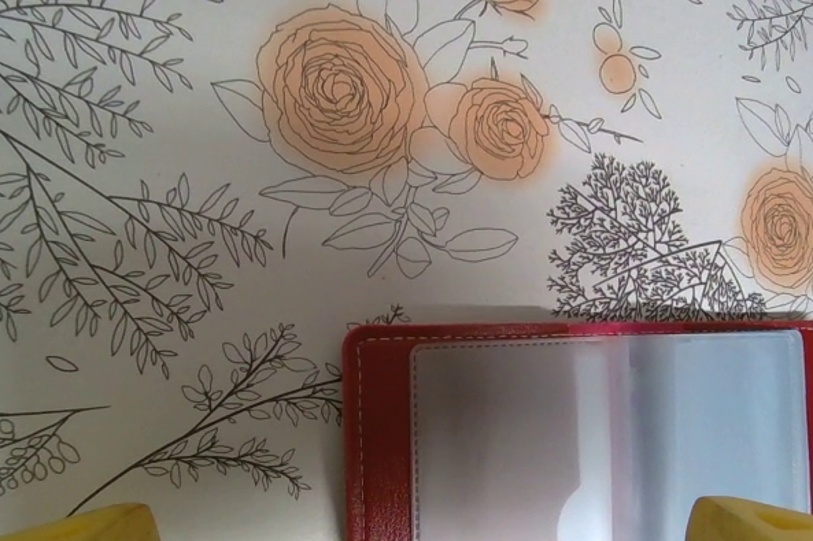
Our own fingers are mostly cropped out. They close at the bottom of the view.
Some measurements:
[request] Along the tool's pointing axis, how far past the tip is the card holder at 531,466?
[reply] 3.7 cm.
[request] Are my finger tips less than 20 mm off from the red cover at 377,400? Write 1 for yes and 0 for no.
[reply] 0
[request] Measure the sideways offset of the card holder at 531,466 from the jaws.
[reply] Right 2.8 cm.
